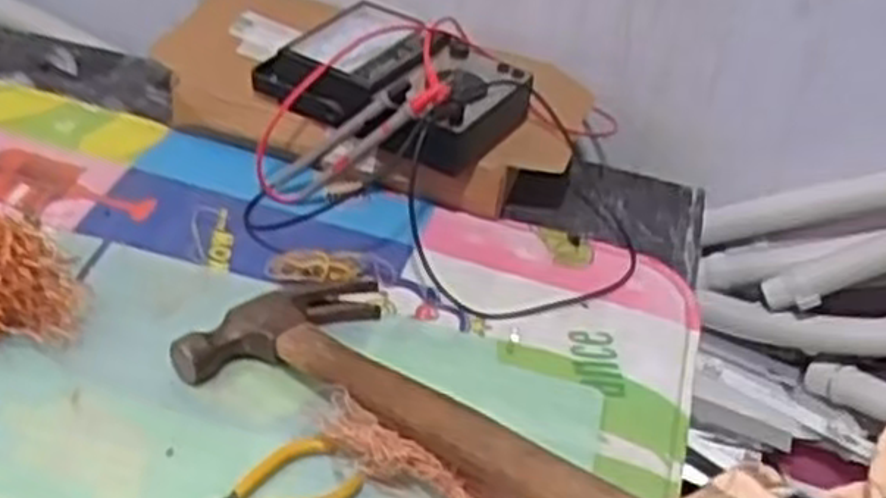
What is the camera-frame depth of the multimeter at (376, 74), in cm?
79.4
